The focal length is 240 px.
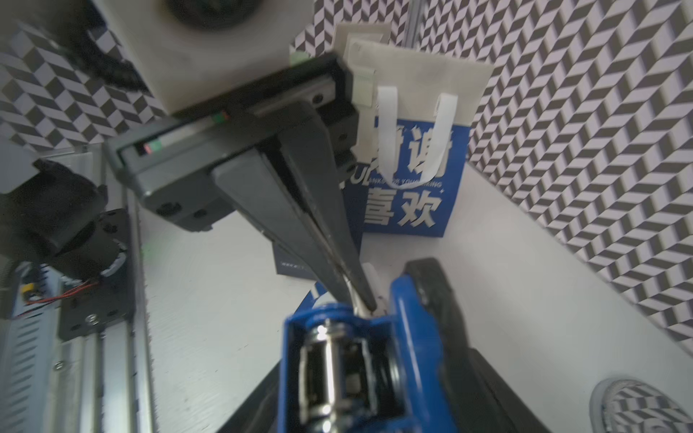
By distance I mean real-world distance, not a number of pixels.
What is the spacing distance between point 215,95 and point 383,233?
39.3 cm

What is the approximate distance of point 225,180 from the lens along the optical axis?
0.302 feet

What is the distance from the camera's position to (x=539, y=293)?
1.459 feet

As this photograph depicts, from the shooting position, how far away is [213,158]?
9.1cm

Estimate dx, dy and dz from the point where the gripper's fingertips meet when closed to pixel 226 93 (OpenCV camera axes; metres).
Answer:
(-0.060, -0.101, 0.005)

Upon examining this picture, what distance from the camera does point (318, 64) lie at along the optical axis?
0.372ft

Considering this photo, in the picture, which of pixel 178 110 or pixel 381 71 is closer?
pixel 178 110

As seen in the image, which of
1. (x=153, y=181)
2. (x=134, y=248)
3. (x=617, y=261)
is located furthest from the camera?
(x=617, y=261)

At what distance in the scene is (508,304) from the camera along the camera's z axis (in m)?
0.421

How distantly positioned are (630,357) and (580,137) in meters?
0.357

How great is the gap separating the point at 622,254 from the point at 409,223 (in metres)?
0.386

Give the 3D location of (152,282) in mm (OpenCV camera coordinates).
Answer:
(-304, 79, 353)

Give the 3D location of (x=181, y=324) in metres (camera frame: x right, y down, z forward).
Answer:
(-0.242, 0.126, 0.326)

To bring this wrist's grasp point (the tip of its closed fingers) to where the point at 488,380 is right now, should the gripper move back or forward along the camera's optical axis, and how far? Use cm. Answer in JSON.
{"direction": "back", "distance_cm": 2.7}

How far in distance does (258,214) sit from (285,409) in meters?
0.063

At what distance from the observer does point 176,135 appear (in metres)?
0.090

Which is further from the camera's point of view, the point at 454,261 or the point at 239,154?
the point at 454,261

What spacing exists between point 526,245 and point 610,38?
34.5 centimetres

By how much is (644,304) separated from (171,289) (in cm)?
77.8

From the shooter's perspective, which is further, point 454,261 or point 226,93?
point 454,261

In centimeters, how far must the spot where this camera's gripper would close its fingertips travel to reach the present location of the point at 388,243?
36.7

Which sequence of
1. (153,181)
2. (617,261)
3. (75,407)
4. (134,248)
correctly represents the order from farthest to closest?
(617,261), (134,248), (75,407), (153,181)

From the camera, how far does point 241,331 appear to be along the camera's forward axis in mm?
330

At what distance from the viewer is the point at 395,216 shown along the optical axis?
424 millimetres

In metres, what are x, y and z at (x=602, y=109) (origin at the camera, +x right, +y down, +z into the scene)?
(0.406, -0.181, 0.406)

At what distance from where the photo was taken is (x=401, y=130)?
325mm

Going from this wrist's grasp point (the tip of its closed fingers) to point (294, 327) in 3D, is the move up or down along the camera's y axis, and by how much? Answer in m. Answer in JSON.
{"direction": "up", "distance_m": 0.019}
